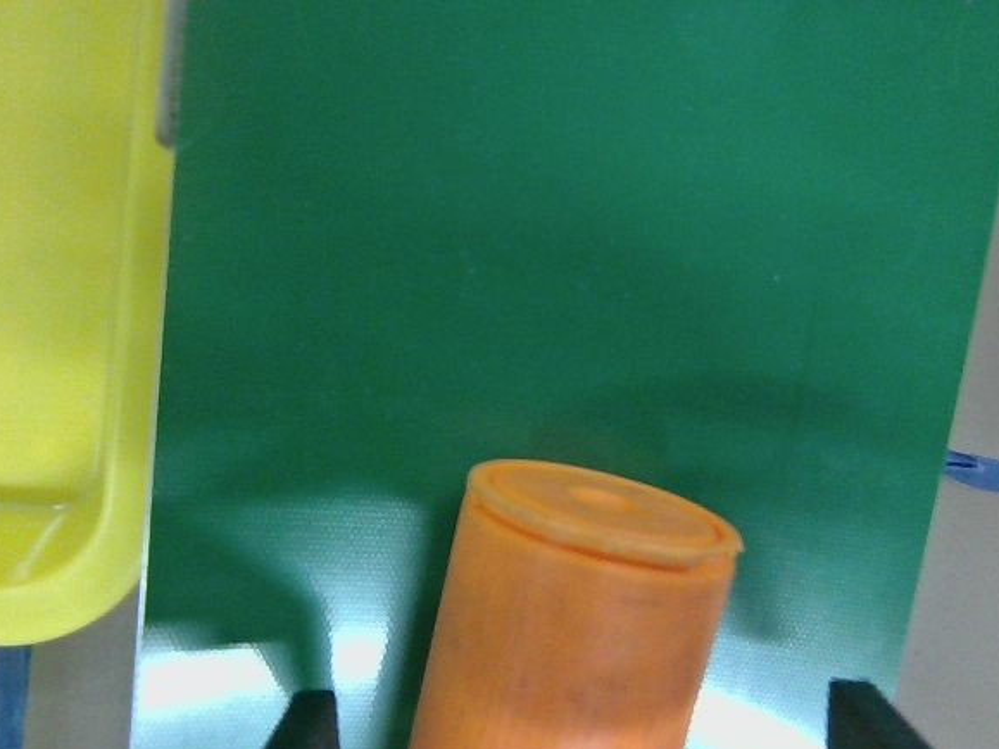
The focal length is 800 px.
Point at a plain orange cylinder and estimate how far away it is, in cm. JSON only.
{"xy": [589, 579], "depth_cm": 12.7}
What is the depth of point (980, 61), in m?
0.148
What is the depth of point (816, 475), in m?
0.157
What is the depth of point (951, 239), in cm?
15.3
